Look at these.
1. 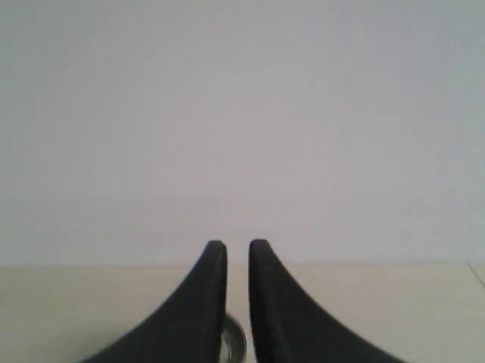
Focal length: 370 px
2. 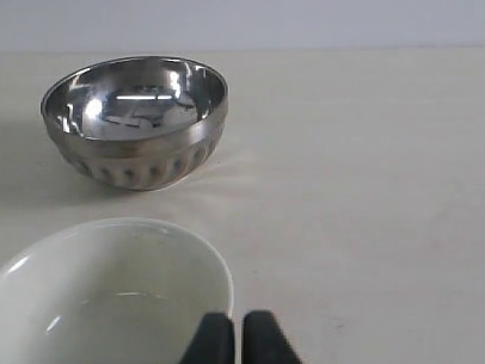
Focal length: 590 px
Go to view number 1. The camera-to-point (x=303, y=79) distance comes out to 55.9 centimeters.
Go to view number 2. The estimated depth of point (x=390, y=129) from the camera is 52.3 centimeters.
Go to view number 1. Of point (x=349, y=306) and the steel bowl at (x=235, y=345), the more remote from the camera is point (x=349, y=306).
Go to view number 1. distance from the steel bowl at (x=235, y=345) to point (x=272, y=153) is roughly 29.3 centimeters
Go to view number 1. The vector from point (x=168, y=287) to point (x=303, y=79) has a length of 44.4 centimeters.
